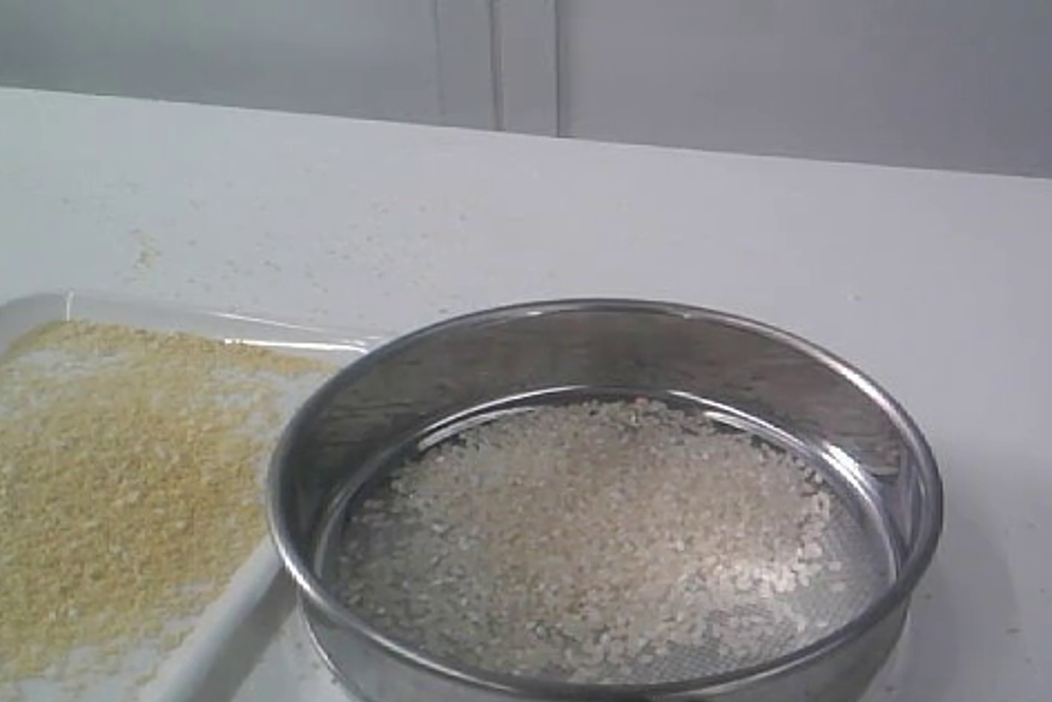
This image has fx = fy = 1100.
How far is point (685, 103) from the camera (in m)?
0.98
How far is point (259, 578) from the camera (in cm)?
36.2
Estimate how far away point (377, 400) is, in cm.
40.0
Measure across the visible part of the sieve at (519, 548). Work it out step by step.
Actual span ≈ 19.3 cm
Edge pixels: (292, 577), (940, 497)
Span in the image = √((940 − 292)² + (577 − 497)²) = 653 px
